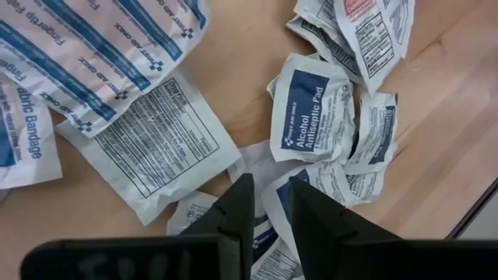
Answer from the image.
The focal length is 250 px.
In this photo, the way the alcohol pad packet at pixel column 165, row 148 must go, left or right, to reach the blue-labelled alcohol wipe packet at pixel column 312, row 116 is right.
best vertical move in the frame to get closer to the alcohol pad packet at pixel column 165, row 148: up
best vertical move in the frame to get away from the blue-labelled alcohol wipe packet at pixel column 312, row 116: down
